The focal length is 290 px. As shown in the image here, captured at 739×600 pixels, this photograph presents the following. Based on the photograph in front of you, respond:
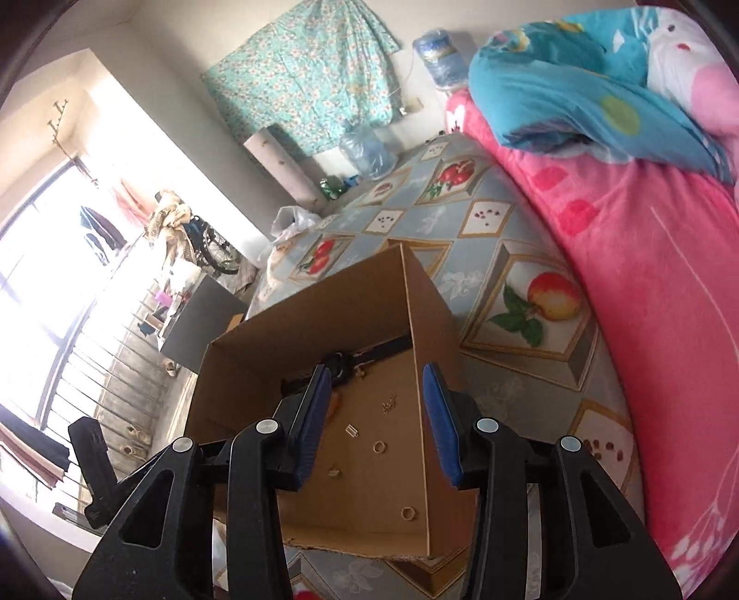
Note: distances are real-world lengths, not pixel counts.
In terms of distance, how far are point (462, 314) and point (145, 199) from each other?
108.06 inches

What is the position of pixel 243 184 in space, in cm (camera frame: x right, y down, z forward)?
(-96.5, -85.3, 176.1)

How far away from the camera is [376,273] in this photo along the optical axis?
0.850ft

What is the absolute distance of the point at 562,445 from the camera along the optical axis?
6.5cm

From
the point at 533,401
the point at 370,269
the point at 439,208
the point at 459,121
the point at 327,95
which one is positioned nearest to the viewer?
the point at 533,401

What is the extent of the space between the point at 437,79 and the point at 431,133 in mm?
470

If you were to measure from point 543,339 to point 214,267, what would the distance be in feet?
7.382

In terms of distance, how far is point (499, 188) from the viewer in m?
0.347

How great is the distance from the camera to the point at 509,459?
6.3cm

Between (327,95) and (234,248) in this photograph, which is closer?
(327,95)

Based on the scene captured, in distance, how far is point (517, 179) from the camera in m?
0.350

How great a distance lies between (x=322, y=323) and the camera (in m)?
0.312

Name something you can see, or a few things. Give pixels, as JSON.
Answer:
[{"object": "pink bed", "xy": [646, 258]}, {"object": "ring", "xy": [379, 446]}, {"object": "small clasp", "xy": [353, 429]}]

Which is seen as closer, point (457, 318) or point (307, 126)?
point (457, 318)

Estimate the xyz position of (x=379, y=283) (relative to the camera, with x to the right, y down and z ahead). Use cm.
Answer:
(0.3, -1.8, 26.8)

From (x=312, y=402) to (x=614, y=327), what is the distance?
23.5 cm

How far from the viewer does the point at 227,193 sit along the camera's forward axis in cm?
161.3

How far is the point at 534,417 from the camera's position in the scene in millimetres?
178
